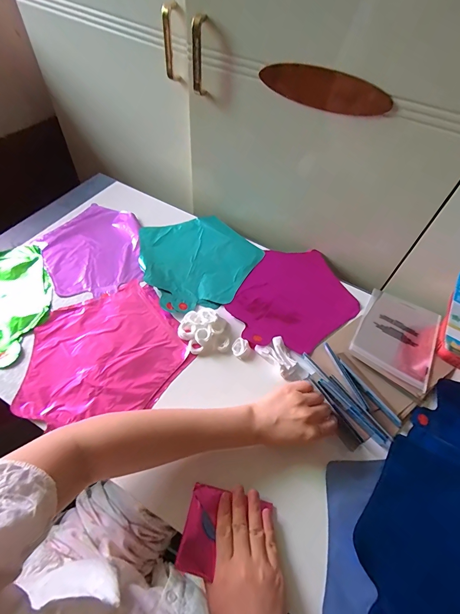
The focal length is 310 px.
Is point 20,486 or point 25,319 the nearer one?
point 20,486

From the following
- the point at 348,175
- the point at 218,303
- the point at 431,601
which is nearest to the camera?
the point at 431,601

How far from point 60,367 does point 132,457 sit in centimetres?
20.8

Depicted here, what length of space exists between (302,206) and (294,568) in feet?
2.522

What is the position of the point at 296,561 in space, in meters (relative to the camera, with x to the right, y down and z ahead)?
(0.076, 0.291, 0.358)

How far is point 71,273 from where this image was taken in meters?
0.587

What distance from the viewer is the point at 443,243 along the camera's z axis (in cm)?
62.0

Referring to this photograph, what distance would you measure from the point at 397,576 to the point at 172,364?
1.233ft

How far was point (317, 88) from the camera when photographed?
466mm

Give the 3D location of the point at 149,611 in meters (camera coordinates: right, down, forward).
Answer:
(-0.099, 0.375, 0.386)

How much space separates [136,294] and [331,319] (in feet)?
1.157

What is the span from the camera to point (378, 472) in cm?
41.8

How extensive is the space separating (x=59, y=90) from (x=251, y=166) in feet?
2.427

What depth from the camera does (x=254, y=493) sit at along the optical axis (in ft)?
1.250

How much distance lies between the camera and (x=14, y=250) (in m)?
0.615

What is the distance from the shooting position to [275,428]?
15.45 inches

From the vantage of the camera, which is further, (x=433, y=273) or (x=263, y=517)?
(x=433, y=273)

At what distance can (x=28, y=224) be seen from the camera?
688 mm

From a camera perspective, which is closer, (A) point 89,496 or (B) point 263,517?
(B) point 263,517

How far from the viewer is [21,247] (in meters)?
0.619

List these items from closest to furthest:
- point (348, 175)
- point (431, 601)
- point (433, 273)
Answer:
1. point (431, 601)
2. point (433, 273)
3. point (348, 175)

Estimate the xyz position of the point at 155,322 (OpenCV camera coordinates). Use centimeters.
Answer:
(-12.7, 2.6, 53.0)

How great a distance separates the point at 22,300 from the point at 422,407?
0.668 m
